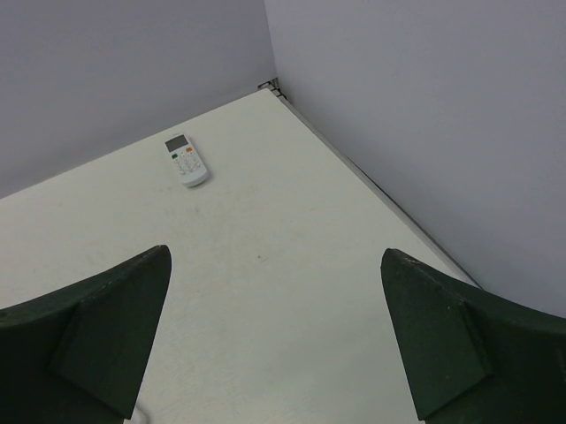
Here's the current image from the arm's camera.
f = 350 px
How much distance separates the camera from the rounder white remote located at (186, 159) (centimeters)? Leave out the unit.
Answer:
58.1
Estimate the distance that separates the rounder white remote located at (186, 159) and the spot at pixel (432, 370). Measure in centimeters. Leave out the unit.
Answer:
53.9
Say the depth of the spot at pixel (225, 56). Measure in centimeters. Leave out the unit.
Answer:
66.9
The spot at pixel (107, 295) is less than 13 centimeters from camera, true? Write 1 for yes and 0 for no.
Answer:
1
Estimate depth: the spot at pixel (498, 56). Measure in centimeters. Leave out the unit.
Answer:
26.6
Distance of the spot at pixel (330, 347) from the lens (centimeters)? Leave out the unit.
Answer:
36.3
